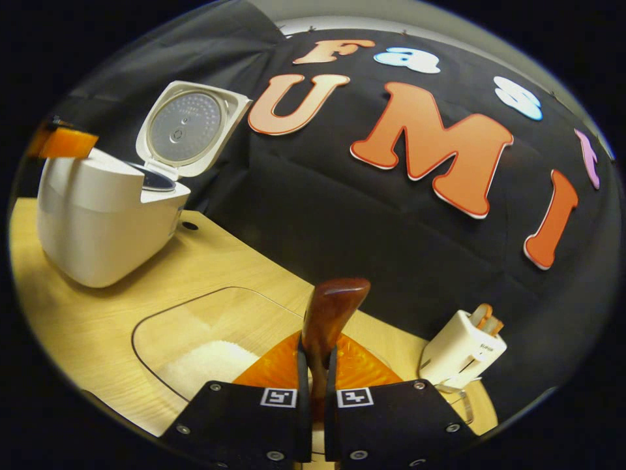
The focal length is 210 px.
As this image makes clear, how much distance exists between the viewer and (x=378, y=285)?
47.9cm

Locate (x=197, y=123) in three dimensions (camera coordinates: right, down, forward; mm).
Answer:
(-233, -255, 315)

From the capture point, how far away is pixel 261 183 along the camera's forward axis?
1.796 feet

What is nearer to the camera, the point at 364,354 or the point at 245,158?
the point at 364,354

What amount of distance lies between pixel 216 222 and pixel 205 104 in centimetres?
44.2

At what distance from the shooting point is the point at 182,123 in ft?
1.015

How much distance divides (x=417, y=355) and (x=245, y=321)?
0.392 m

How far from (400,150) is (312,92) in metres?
0.318

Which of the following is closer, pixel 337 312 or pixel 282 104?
pixel 337 312

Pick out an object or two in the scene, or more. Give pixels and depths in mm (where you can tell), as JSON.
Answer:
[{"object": "rice cooker", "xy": [105, 222]}, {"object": "wooden spoon", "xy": [330, 313], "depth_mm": 91}, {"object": "toaster", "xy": [463, 355], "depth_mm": 223}]

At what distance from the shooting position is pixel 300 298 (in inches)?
17.80

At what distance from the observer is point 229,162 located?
584mm

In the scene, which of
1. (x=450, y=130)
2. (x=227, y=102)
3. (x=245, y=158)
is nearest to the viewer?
(x=227, y=102)

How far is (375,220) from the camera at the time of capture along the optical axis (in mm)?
450

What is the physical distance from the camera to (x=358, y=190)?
45.3 centimetres

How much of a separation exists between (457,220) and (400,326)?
340 mm

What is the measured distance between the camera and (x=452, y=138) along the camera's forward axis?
0.345 meters

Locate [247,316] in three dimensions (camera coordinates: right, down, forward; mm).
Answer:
(-109, 152, 309)
